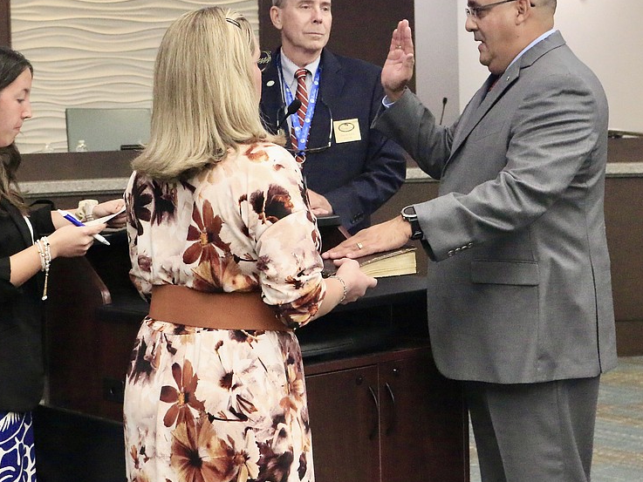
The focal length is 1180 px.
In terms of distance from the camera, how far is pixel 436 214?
237 centimetres

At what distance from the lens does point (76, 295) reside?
258 centimetres

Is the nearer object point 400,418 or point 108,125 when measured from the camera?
point 400,418

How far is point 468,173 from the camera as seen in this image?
259 centimetres

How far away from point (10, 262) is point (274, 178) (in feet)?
2.17

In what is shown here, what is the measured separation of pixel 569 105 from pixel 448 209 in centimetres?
35

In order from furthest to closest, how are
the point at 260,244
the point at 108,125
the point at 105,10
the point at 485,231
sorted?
the point at 105,10 > the point at 108,125 > the point at 485,231 > the point at 260,244

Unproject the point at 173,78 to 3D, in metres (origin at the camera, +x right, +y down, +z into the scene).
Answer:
(-0.26, -0.29, 2.07)

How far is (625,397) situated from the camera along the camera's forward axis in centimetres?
574

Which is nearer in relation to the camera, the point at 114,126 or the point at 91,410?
the point at 91,410

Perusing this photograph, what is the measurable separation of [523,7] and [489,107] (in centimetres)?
23

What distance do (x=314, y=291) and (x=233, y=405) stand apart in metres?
0.25

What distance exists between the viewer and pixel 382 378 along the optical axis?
264 cm

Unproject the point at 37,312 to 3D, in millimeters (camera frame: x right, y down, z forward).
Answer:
(-606, 153, 2531)

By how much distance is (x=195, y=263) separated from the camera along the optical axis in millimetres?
2082

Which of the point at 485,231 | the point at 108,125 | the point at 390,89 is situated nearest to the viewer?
the point at 485,231

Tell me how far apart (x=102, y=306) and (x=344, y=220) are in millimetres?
931

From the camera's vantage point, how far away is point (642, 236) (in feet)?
21.7

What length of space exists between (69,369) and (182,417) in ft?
2.06

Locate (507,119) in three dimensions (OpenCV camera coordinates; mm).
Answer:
(397, -259, 2527)

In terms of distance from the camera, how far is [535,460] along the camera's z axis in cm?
253

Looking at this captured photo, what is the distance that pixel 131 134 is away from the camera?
262 inches

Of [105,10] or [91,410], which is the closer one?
[91,410]
